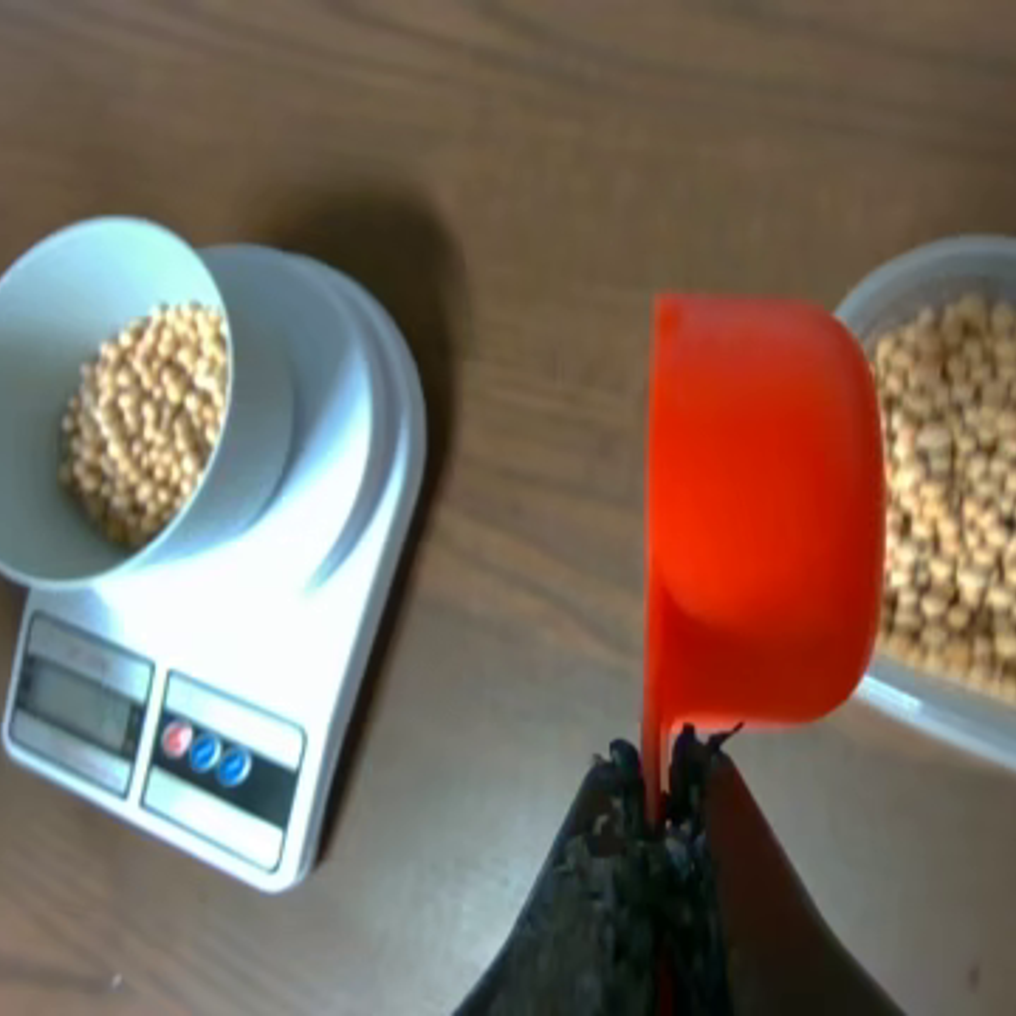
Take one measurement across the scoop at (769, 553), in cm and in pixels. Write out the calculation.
True span ≈ 2.5 cm
Endpoints: (649, 550), (881, 557)
Apparent span = √((881 − 649)² + (557 − 550)²) = 232 px
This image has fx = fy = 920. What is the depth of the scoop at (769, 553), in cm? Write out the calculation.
Distance = focal length × true span / apparent span = 920 × 2.5 / 232 = 9.9 cm
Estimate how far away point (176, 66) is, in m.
0.410
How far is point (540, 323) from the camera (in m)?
0.335
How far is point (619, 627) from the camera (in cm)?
31.1
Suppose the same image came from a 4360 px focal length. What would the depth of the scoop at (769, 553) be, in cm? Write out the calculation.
Distance = focal length × true span / apparent span = 4360 × 2.5 / 232 = 47.0 cm
